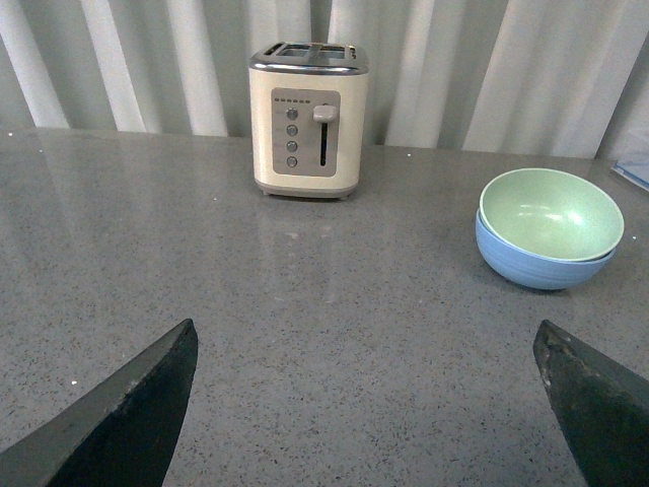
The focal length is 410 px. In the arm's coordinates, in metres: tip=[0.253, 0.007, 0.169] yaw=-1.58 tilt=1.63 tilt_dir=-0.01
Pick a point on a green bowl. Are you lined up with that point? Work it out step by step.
Green bowl: pixel (549, 212)
Spot straight below the gripper: below the picture
Offset right in the picture ≈ 0.254 m
Offset up in the picture ≈ 0.352 m
Picture right, in the arm's axes = (cos(yaw), sin(yaw)) = (cos(-1.58), sin(-1.58)) = (-0.009, -1.000)
Picture up, in the arm's axes = (-sin(yaw), cos(yaw)) = (1.000, -0.009)
Move = offset right × picture right + offset up × picture up = 0.254 × (-0.009, -1.000) + 0.352 × (1.000, -0.009) = (0.350, -0.257) m
Goal = tip + move = (0.253, 0.007) + (0.350, -0.257) = (0.603, -0.250) m
Length of the move = √(0.350² + (-0.257)²) = 0.434 m
Lined up (within 0.02 m)? 0.434 ≥ 0.02, so no
